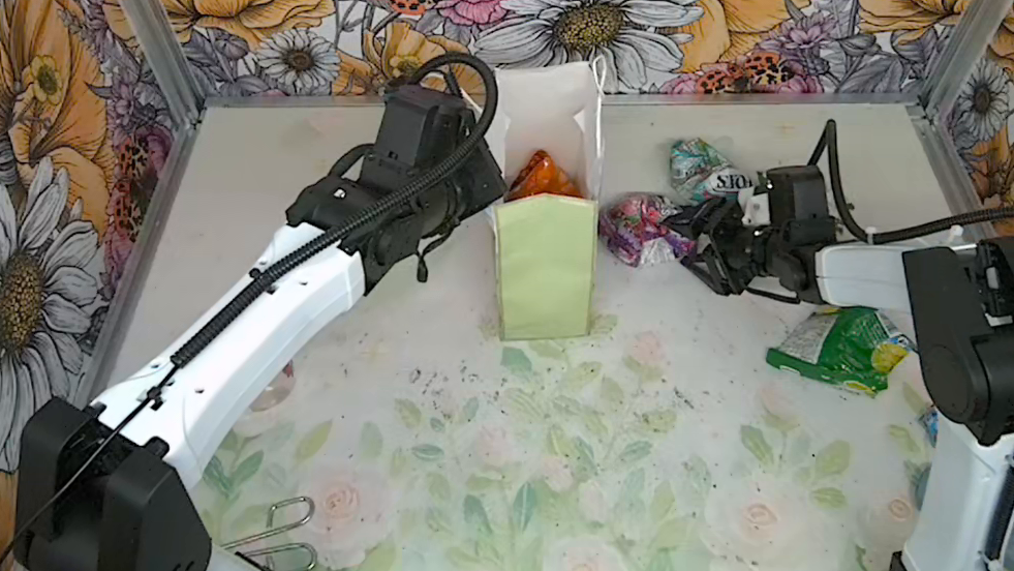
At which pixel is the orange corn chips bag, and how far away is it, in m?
(541, 175), 0.990 m
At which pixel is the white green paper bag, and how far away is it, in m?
(548, 245), 0.810 m
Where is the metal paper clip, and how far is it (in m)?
(250, 542), 0.826 m
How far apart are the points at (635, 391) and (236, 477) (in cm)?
46.1
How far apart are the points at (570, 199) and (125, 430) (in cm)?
44.8
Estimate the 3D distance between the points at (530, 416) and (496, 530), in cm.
13.0
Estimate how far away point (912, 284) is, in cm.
59.1
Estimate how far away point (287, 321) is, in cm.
50.8
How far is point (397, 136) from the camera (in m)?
0.611
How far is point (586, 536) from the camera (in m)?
0.829
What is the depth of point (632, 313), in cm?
100.5
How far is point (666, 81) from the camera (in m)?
1.268
